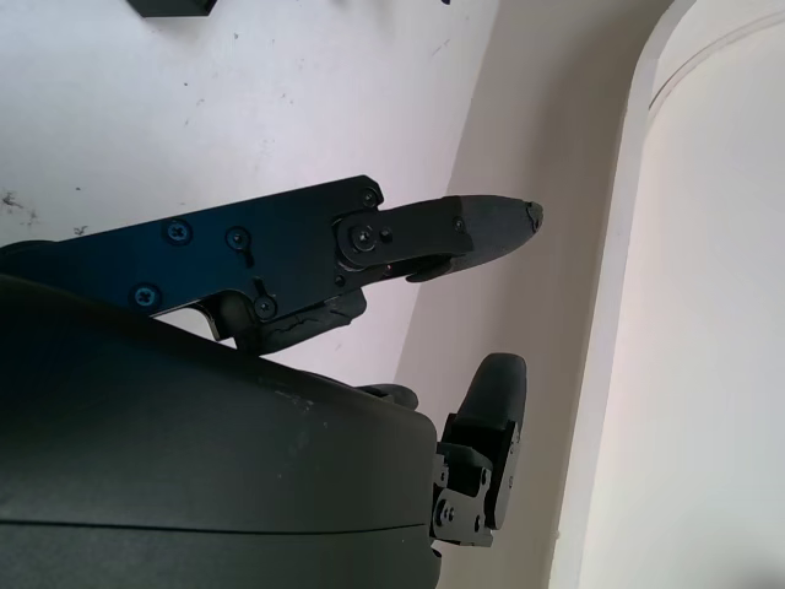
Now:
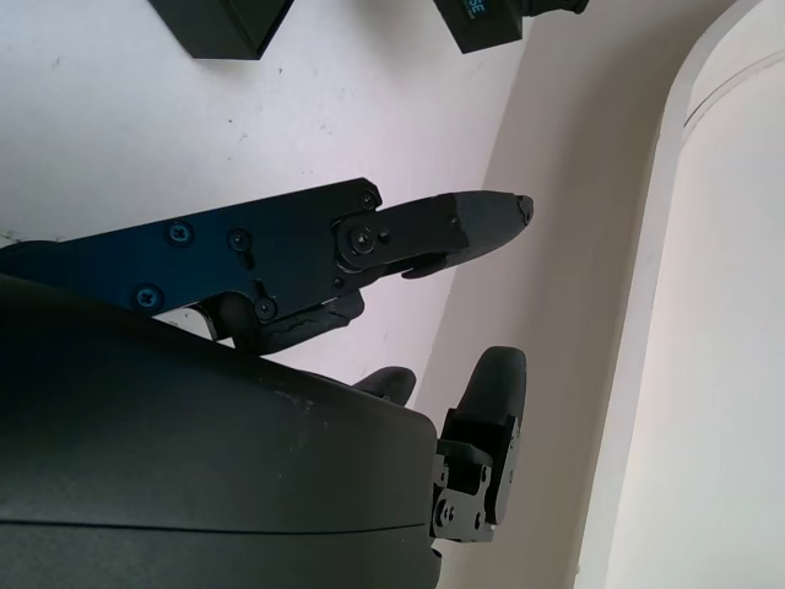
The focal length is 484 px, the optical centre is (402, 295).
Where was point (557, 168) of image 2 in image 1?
[527, 145]
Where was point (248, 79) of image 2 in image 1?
[200, 39]
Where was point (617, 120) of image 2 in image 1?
[586, 96]
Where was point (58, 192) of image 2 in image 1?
[2, 146]
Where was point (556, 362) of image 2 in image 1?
[528, 334]
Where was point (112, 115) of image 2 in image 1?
[57, 71]
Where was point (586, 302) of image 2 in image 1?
[557, 275]
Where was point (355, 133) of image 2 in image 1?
[318, 103]
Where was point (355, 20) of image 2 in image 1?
out of view
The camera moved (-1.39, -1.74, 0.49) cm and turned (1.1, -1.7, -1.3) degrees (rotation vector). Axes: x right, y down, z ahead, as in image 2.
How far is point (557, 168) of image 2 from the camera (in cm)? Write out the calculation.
Match in image 1: (527, 145)
Lens distortion: small
Corrected for the turn = (527, 145) rotated by (-1.1, 1.7, 1.3) degrees = (545, 157)
Disparity in x = 545 − 557 = -12 px
Pixels from centre = 545 − 402 = 143 px
Depth = (focal length × move right − pixels from centre × move ahead) ÷ disparity = (484 × (-1.39) − 143 × 0.49) ÷ (-12) = (-672.76 − 70.07) ÷ (-12) = -742.83 ÷ (-12) = 61.9 cm
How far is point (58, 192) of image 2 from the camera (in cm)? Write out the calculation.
Match in image 1: (2, 146)
Lens distortion: small
Corrected for the turn = (2, 146) rotated by (-1.1, 1.7, 1.3) degrees = (31, 151)
Disparity in y = 151 − 192 = -41 px
Pixels from centre = 151 − 295 = -144 px
Depth = (focal length × move down − pixels from centre × move ahead) ÷ disparity = (484 × (-1.74) − (-144) × 0.49) ÷ (-41) = (-842.16 − (-70.56)) ÷ (-41) = -771.6 ÷ (-41) = 18.8 cm
